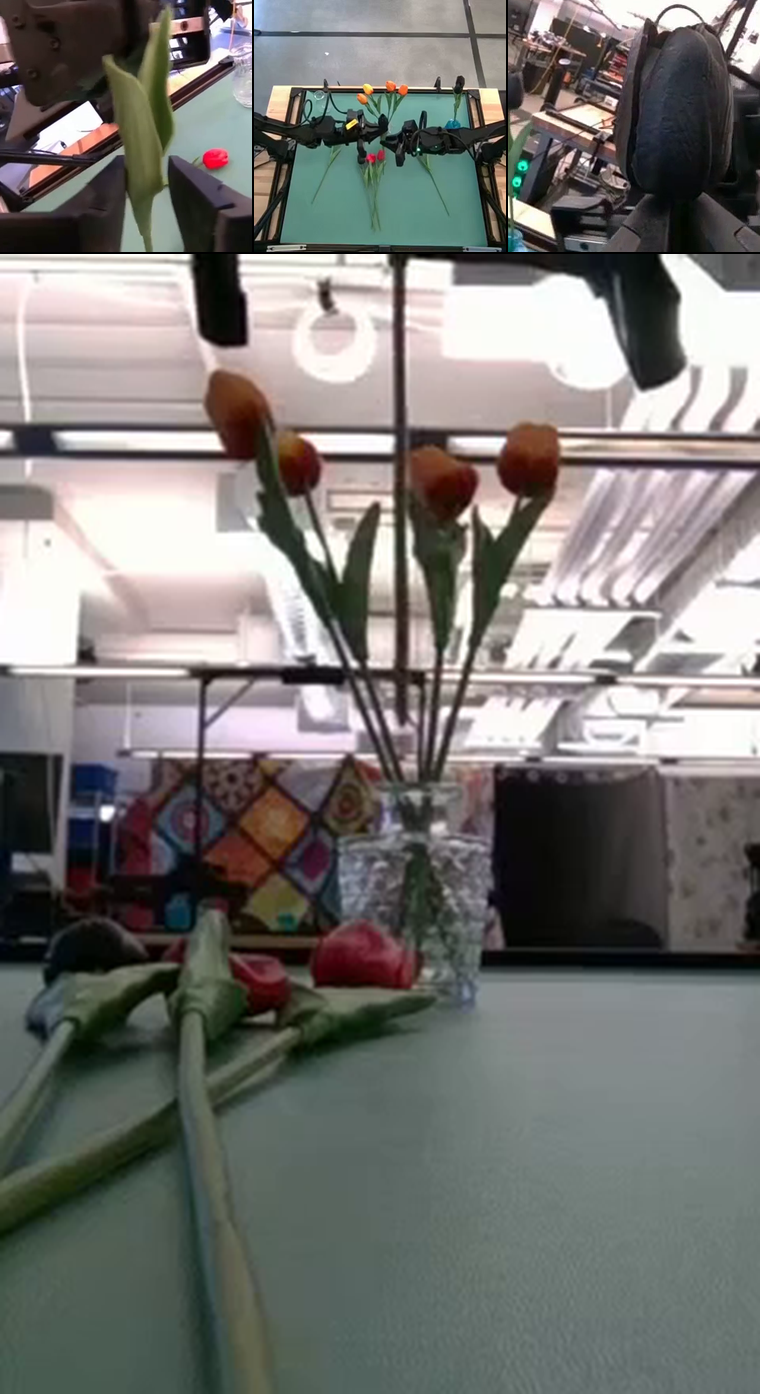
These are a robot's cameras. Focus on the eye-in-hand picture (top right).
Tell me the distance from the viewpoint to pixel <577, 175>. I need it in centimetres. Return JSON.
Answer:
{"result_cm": 266.2}
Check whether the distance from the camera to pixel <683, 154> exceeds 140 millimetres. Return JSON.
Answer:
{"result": false}
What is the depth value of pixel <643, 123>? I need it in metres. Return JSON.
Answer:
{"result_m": 0.091}
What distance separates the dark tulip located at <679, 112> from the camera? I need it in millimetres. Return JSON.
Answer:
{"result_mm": 89}
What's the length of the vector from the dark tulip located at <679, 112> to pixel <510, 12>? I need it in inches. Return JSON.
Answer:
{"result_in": 237.1}
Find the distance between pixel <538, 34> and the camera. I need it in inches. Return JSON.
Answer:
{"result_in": 212.6}
